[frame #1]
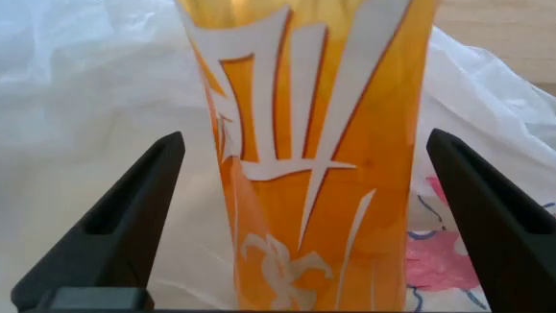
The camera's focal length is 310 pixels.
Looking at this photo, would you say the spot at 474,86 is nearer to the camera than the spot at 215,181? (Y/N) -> Y.
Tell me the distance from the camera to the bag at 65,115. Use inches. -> Approximately 4.4 in.
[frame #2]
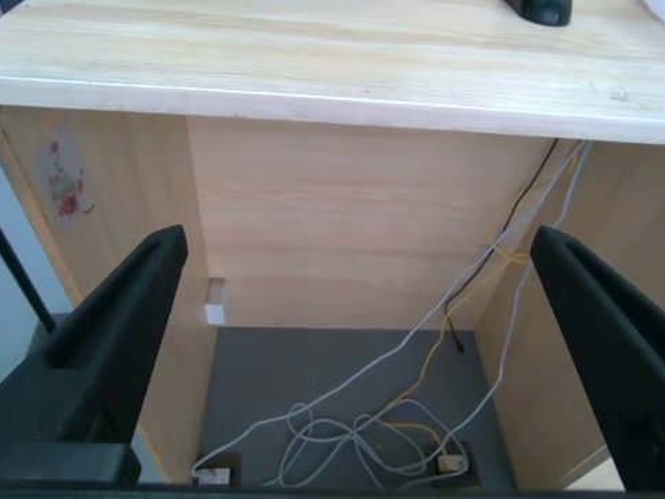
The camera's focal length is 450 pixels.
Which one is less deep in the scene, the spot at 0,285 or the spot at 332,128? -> The spot at 332,128.
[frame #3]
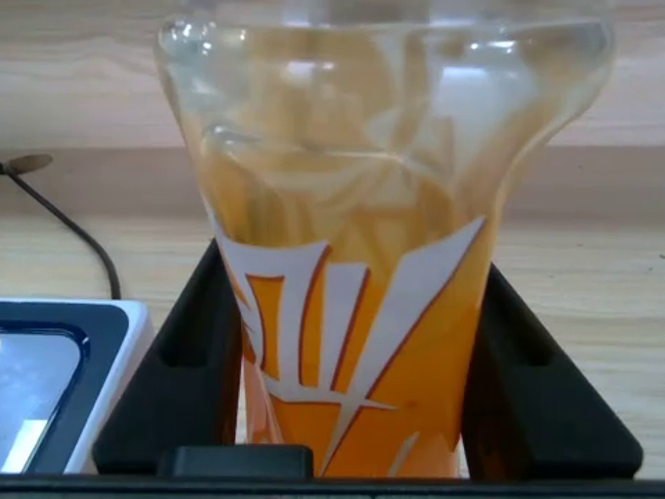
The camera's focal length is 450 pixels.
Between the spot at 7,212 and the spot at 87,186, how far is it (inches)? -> Approximately 2.5 in.
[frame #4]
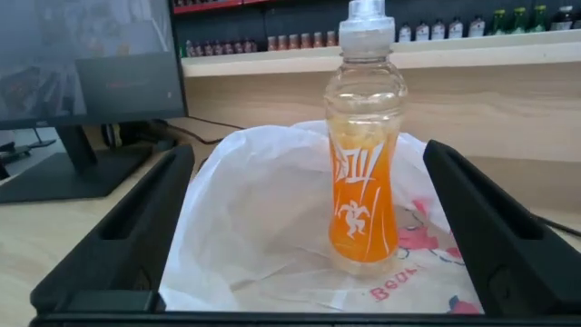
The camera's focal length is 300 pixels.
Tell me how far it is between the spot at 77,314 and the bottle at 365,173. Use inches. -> Approximately 8.0 in.
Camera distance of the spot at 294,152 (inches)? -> Approximately 11.8 in.
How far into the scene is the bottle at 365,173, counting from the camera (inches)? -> Approximately 9.1 in.
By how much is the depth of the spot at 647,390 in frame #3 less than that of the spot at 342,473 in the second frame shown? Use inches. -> 33.9 in.
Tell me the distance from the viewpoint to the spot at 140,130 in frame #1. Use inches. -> Approximately 5.2 in.
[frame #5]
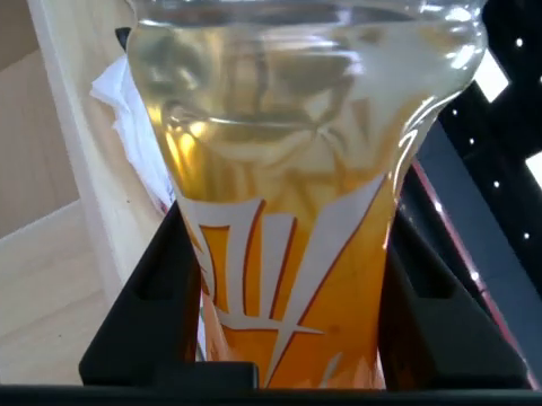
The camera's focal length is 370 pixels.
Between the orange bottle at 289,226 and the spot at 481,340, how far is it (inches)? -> Approximately 1.6 in.
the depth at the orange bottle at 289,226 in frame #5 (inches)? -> Approximately 3.0 in.
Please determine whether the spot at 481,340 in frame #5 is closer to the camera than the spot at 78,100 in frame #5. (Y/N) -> Y.
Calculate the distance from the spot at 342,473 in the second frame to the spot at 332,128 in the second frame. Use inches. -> Approximately 30.2 in.
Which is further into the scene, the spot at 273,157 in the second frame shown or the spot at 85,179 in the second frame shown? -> The spot at 273,157 in the second frame shown.
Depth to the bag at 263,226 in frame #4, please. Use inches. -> Approximately 12.6 in.
